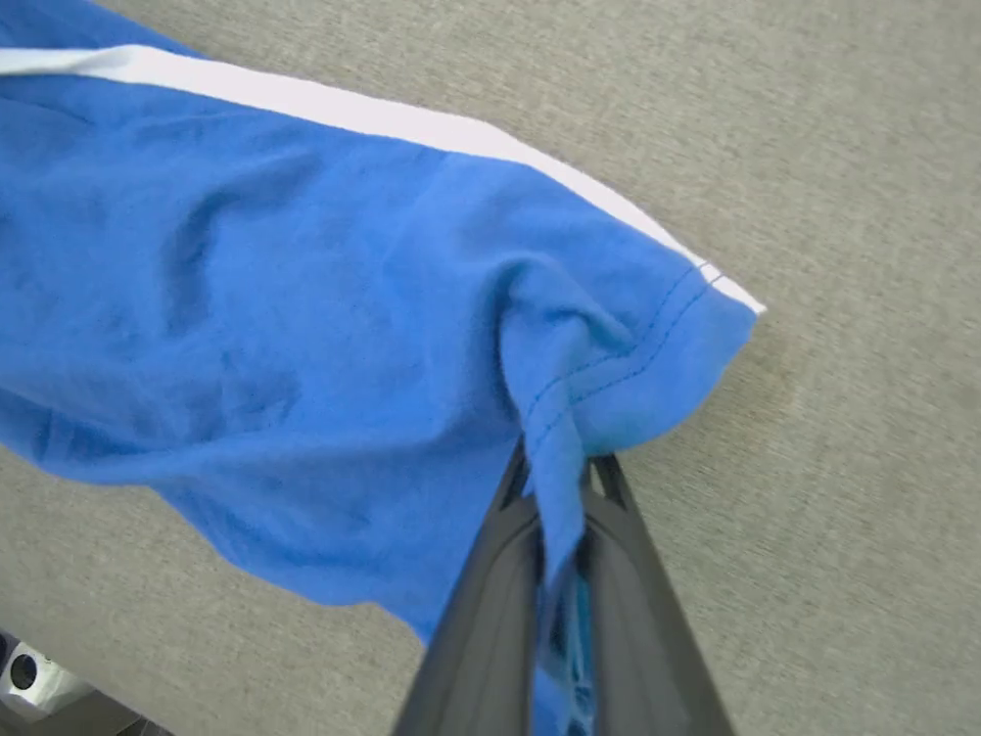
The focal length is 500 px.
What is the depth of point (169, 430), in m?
0.153
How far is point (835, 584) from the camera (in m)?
0.169
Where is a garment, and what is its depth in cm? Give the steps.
Position in the image: (273, 287)
Edges: (165, 499), (365, 97)
Apparent span = √((365 − 165)² + (499 − 97)²) = 449 px
Physical span ≈ 14.7 cm
Distance = focal length × physical span / apparent span = 500 × 14.7 / 449 = 16.4 cm
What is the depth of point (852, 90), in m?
0.180
